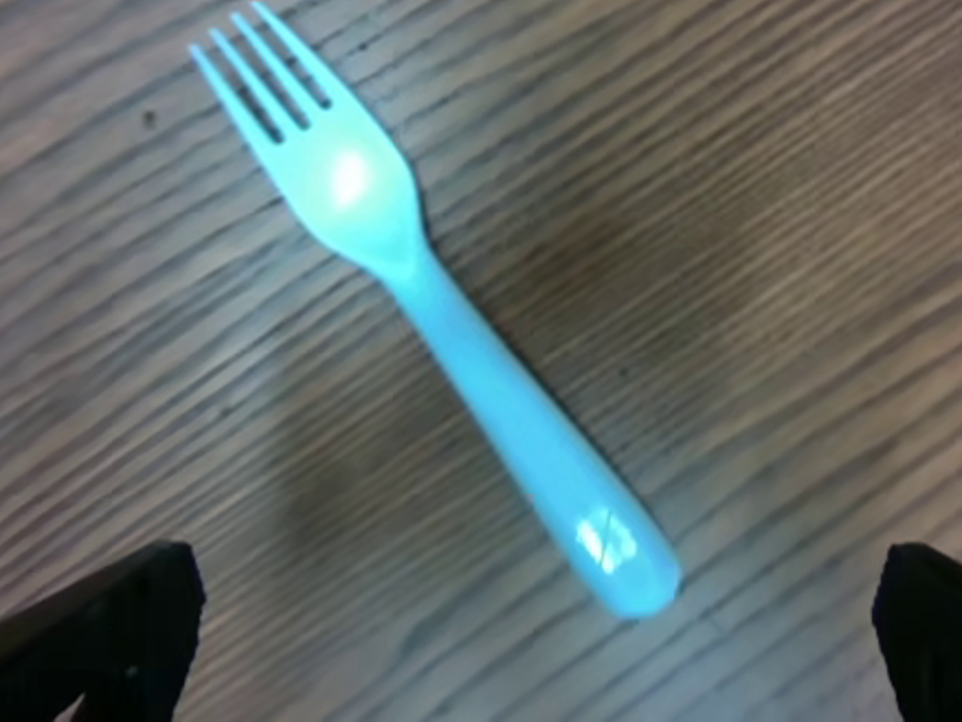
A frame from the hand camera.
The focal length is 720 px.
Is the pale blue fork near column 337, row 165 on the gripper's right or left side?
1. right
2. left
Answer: 2
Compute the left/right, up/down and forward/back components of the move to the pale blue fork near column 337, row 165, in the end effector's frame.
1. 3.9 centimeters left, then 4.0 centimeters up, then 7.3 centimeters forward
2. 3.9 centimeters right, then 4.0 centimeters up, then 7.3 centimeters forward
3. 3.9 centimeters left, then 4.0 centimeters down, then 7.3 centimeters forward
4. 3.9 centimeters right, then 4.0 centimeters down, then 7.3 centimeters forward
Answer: 1
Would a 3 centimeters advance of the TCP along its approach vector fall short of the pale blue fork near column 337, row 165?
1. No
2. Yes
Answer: 2
